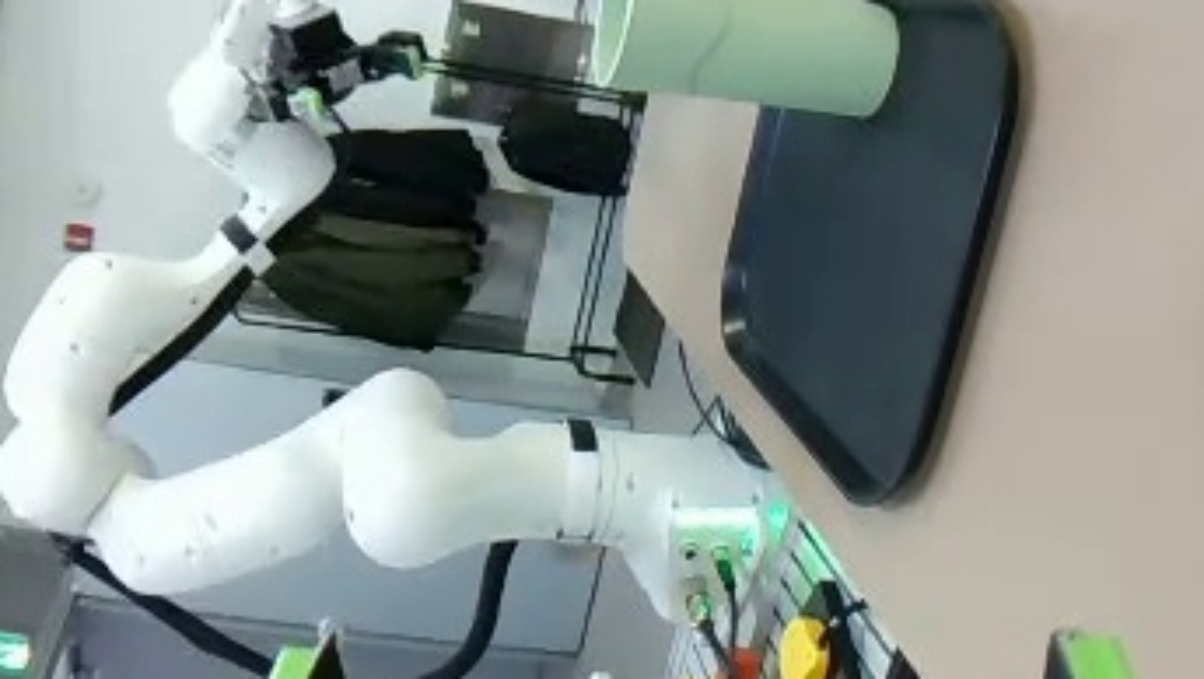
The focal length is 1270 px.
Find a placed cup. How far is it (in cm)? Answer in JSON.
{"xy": [694, 22], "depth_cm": 65.0}
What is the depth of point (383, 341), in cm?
451.9
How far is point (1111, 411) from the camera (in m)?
0.464
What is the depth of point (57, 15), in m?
4.087
